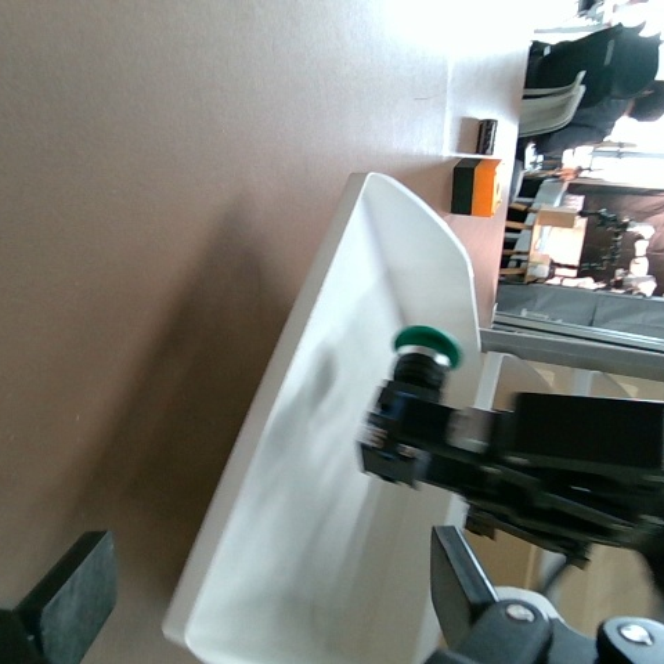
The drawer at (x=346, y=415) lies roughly 211 millimetres from the fingertips.
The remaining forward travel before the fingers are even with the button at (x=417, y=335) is 186 millimetres.
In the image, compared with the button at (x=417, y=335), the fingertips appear lower.
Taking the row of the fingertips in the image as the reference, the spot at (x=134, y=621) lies below it.
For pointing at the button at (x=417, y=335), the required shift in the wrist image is up.
